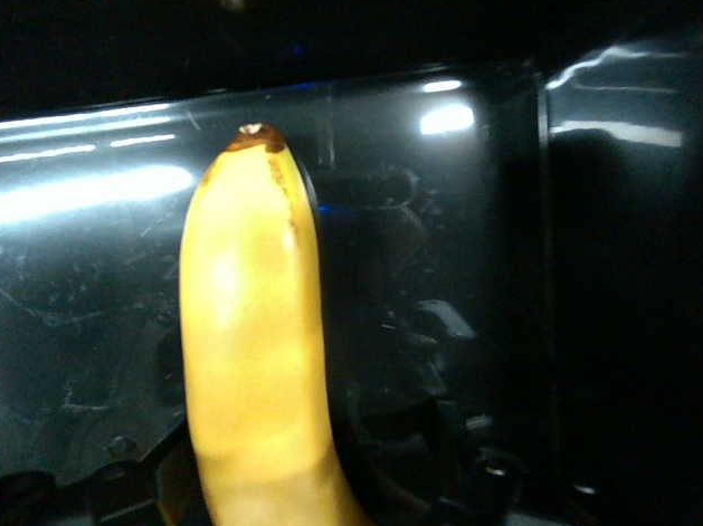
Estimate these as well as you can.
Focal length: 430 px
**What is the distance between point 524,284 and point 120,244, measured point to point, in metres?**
0.130m.

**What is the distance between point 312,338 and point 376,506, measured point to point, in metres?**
0.083m.

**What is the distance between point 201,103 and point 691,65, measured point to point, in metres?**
0.124m.

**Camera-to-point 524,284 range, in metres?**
0.140m.

